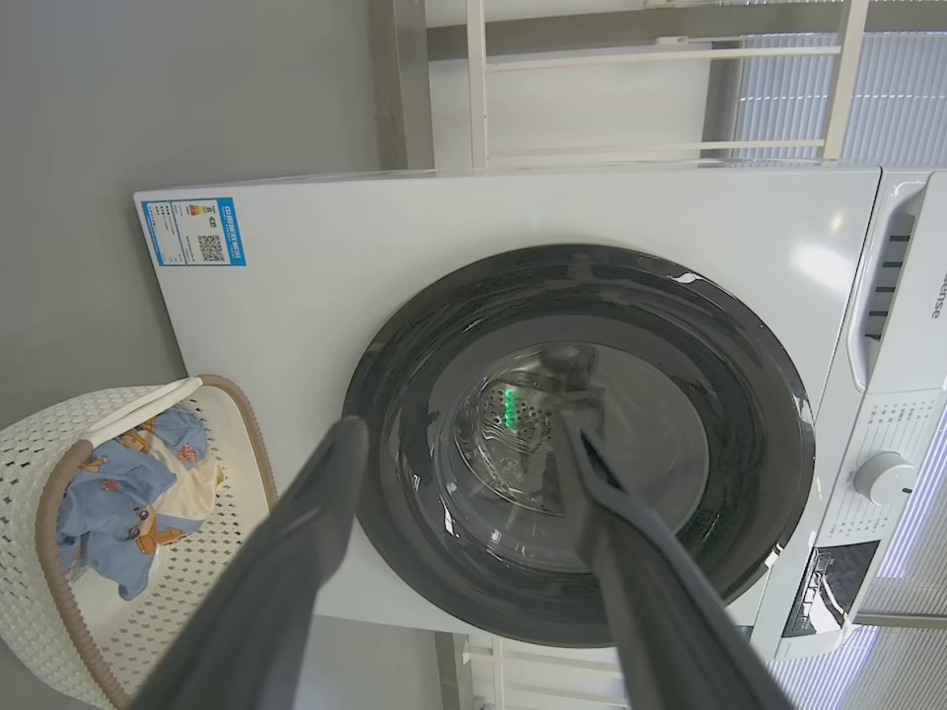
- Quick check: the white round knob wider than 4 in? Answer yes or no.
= no
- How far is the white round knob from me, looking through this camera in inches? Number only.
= 17.6
